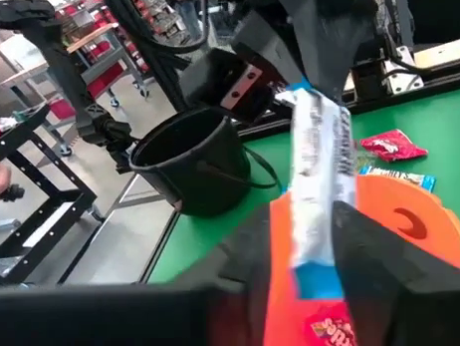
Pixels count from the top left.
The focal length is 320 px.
TCP advance needed to reach the black bucket located at [188, 158] ... 320 mm
the black bucket located at [188, 158] L/R of the gripper ... left
